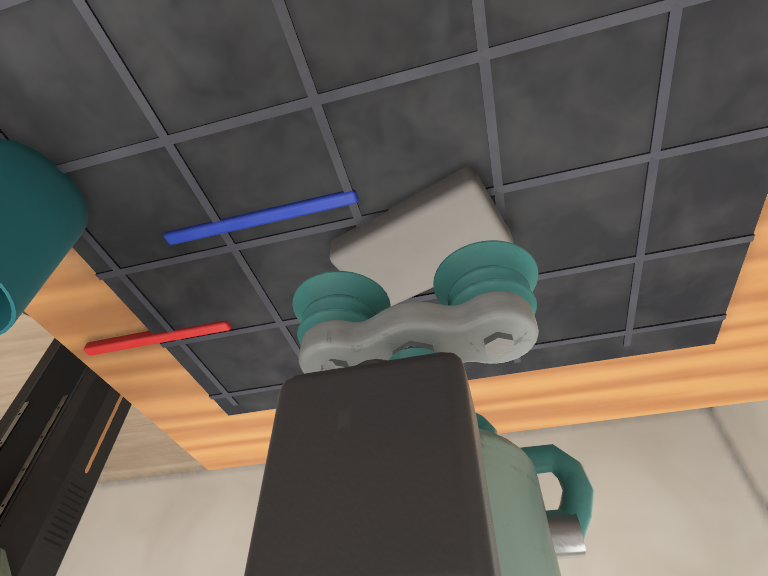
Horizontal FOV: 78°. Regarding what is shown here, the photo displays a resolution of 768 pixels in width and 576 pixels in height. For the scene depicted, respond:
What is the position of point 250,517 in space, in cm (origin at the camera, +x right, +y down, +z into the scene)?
(-60.1, 103.4, 212.2)

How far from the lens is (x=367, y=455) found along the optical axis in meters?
0.066

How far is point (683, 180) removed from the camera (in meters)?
0.319

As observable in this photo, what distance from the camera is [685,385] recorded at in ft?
1.636

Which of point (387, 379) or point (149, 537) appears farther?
point (149, 537)

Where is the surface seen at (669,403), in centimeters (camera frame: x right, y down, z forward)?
(31.7, 12.8, 52.3)

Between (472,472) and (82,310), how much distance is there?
17.91 inches

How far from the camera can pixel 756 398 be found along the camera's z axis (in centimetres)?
51.5

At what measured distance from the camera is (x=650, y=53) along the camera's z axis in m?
0.263

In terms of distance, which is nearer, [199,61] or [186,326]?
[199,61]

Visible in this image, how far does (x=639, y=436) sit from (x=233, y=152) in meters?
2.110

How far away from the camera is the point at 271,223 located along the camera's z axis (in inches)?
13.58

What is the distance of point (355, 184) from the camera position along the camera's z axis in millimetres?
322

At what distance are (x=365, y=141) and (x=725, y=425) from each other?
7.001 ft

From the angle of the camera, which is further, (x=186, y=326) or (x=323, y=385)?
(x=186, y=326)

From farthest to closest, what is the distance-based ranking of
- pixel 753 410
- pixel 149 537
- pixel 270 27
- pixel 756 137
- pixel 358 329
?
pixel 149 537
pixel 753 410
pixel 756 137
pixel 270 27
pixel 358 329

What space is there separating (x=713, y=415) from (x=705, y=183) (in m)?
2.038

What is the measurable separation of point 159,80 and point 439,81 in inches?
6.41

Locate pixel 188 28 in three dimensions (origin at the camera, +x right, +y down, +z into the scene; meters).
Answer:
(-0.106, -0.140, 0.255)

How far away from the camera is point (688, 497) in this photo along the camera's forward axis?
68.40 inches

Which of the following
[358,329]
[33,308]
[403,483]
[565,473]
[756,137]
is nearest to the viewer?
[403,483]

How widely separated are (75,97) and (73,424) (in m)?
0.781

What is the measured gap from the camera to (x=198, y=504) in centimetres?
223.5
